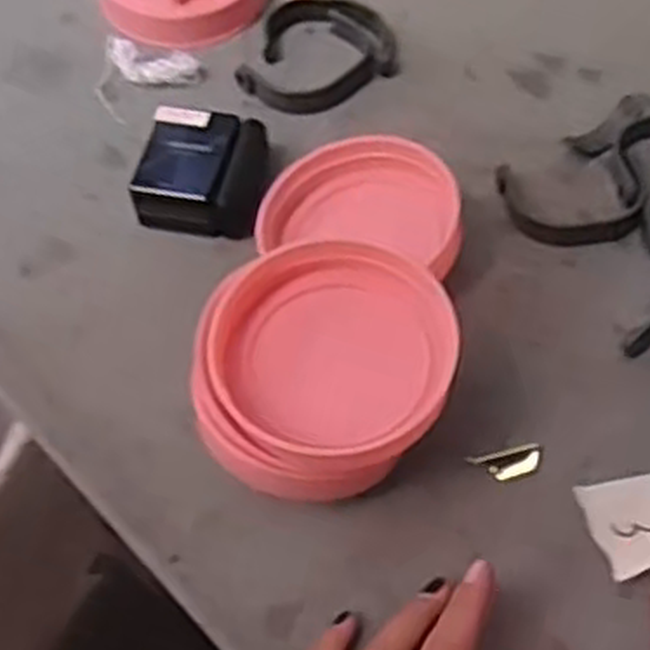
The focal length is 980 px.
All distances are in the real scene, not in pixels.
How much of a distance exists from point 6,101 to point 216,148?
13.5 cm

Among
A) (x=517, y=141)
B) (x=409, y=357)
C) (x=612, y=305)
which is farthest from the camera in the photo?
(x=517, y=141)

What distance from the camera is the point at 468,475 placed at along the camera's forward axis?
433mm

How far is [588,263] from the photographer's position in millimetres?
499

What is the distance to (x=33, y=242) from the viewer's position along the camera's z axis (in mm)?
521

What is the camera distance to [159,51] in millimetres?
586

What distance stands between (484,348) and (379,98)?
0.18 meters

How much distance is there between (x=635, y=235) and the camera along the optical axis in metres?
0.50

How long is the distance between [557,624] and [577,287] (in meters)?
0.18

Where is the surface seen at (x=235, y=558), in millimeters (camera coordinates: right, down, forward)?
(-38, 99, 411)

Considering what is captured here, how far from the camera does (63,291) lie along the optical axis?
0.51m

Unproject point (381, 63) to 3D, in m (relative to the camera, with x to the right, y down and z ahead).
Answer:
(0.033, -0.143, 0.576)

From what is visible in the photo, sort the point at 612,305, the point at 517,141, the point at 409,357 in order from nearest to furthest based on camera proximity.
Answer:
the point at 409,357 → the point at 612,305 → the point at 517,141

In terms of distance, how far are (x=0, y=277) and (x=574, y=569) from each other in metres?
0.31

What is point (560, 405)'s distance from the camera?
446 mm

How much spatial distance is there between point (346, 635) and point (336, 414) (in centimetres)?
9.0

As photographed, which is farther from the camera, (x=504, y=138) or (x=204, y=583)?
(x=504, y=138)

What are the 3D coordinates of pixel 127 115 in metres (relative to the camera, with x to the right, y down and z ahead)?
(-0.104, -0.110, 0.568)

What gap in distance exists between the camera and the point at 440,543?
41.5cm

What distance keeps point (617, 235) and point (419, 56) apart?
0.548 feet

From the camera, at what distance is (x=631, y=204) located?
0.51m
